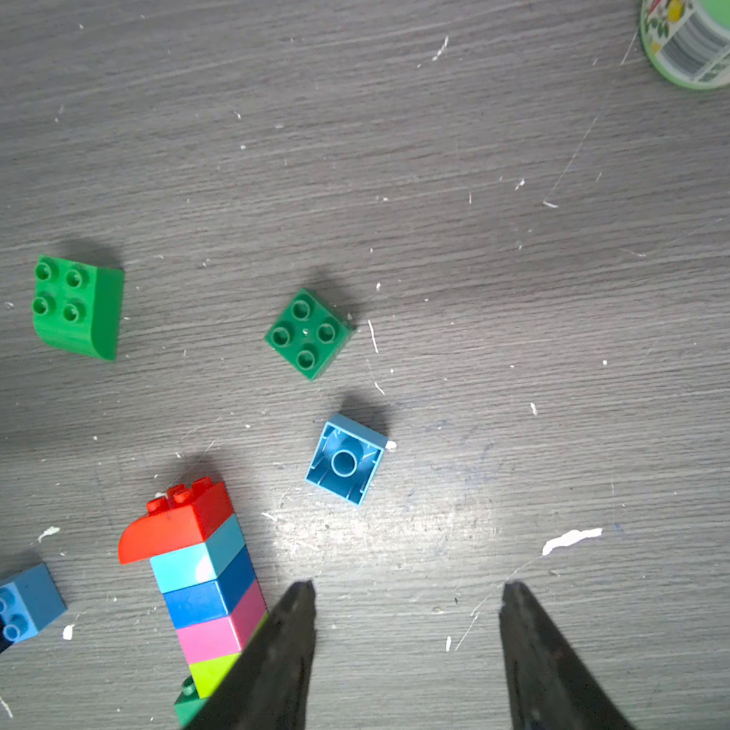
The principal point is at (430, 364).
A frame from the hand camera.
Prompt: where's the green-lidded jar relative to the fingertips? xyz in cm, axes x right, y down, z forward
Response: (12.2, -17.2, 6.6)

